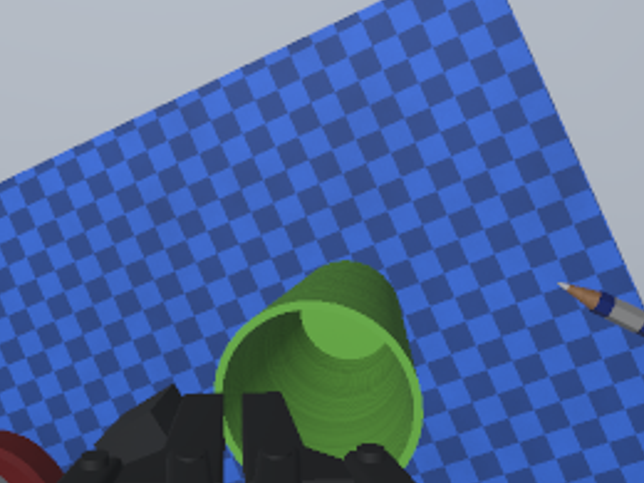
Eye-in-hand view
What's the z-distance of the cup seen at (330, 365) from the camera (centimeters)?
approximately 36.6 centimeters
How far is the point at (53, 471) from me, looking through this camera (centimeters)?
approximately 40.5 centimeters
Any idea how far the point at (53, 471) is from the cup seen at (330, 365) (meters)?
approximately 0.164 meters
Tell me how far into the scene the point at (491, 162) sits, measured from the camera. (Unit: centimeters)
approximately 35.1 centimeters
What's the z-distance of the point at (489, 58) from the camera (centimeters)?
approximately 34.2 centimeters
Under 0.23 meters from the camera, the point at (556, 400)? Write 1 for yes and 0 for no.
0
